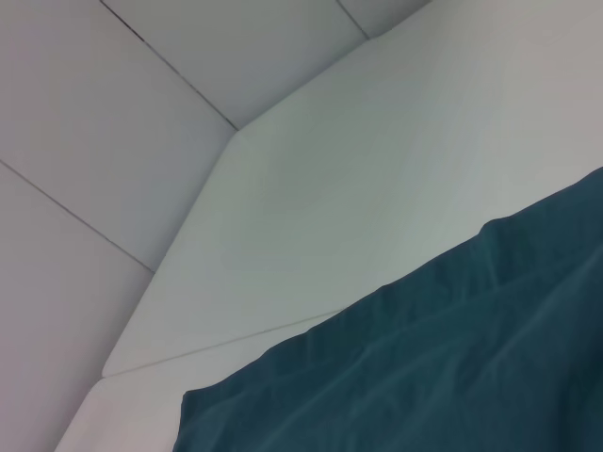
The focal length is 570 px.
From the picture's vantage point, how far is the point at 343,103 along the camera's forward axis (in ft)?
2.895

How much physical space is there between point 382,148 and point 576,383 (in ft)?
1.354

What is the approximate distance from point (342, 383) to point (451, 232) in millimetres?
156

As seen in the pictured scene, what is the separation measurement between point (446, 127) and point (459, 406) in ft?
1.083

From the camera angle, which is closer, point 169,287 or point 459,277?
point 459,277

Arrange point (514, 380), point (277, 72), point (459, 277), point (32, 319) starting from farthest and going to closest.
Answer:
1. point (277, 72)
2. point (32, 319)
3. point (459, 277)
4. point (514, 380)

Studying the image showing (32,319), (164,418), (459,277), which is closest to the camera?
(459,277)

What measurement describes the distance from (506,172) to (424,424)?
22.5 cm

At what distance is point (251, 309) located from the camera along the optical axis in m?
0.666

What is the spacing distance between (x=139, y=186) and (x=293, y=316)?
597mm

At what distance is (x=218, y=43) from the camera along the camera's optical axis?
1085 mm

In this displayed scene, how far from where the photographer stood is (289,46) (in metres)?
1.042

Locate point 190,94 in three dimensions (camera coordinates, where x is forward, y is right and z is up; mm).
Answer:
(1201, -243, 280)

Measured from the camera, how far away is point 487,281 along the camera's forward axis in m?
0.418

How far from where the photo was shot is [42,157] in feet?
3.151

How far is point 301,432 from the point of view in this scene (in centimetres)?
46.0

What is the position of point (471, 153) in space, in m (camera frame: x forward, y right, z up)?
(0.541, 0.155, 0.071)

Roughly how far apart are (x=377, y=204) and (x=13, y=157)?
64.0 cm

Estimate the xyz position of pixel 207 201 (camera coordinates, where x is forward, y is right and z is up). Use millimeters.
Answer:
(1083, -188, 51)

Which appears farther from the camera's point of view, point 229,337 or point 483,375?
point 229,337

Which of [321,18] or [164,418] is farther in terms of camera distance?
[321,18]

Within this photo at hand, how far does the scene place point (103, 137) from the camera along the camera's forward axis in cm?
104.4

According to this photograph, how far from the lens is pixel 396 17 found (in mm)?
934
